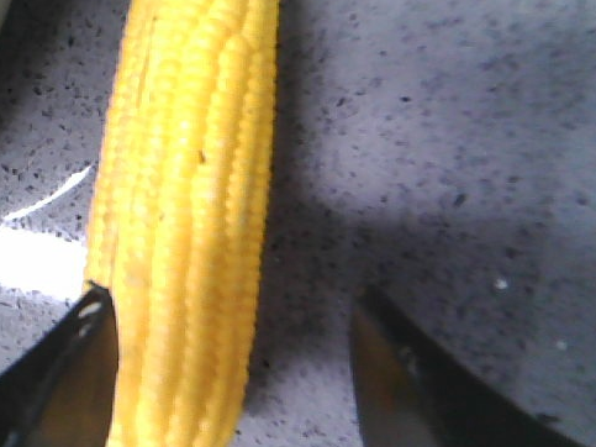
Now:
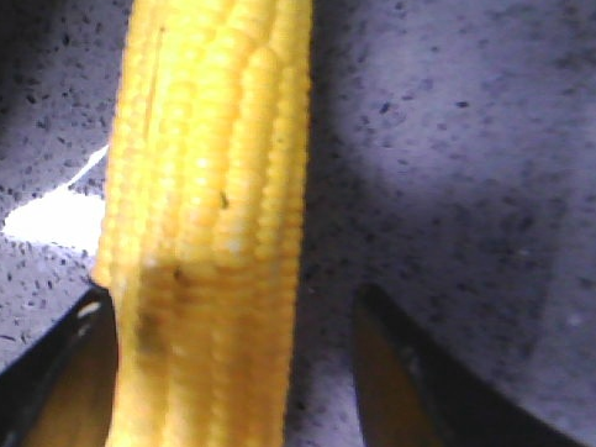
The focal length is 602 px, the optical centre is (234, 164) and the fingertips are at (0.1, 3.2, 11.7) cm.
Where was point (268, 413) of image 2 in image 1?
[234, 361]
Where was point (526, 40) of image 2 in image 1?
[458, 46]
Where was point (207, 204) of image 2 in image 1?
[188, 159]
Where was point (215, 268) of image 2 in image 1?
[193, 214]
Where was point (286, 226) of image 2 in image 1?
[254, 187]
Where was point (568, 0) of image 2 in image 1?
[491, 15]
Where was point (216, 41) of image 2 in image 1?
[199, 28]
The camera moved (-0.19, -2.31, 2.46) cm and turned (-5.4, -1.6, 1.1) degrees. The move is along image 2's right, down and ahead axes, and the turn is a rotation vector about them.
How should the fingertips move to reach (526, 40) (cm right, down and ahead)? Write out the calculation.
Match in image 1: (458, 46)
Lens distortion: small
With the camera's turn undone = (458, 46) rotated by (5.4, 1.6, -1.1) degrees = (480, -21)
Parallax in y = -21 - 40 = -61 px
Pixels from centre = -21 - 164 = -185 px
Depth = (focal length × move down - pixels from centre × move ahead) / parallax = (602 × (-2.31) - (-185) × 2.46) / (-61) = (-1390.62 - (-455.1)) / (-61) = -935.52 / (-61) = 15.3 cm
Right of the camera = (x - centre x) × depth / focal length = (526 - 234) × 15.3 / 602 = 7.4 cm
Down from the camera = (y - centre y) × depth / focal length = (40 - 164) × 15.3 / 602 = -3.2 cm
From the fingertips = (right, down, depth) - fingertips = (7.4, -3.2, 15.3) - (0.1, 3.2, 11.7) = (7.3, -6.4, 3.6) cm
Between the fingers? no
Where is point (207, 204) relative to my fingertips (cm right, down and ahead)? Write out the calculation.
Match in image 1: (188, 159)
Lens distortion: small
With the camera's turn undone = (188, 159) rotated by (5.4, 1.6, -1.1) degrees = (204, 103)
Parallax in y = 103 - 204 = -101 px
Pixels from centre = 103 - 164 = -61 px
Depth = (focal length × move down - pixels from centre × move ahead) / parallax = (602 × (-2.31) - (-61) × 2.46) / (-101) = (-1390.62 - (-150.06)) / (-101) = -1240.56 / (-101) = 12.3 cm
Right of the camera = (x - centre x) × depth / focal length = (207 - 234) × 12.3 / 602 = -0.6 cm
Down from the camera = (y - centre y) × depth / focal length = (204 - 164) × 12.3 / 602 = 0.8 cm
From the fingertips = (right, down, depth) - fingertips = (-0.6, 0.8, 12.3) - (0.1, 3.2, 11.7) = (-0.7, -2.4, 0.6) cm
Between the fingers? no
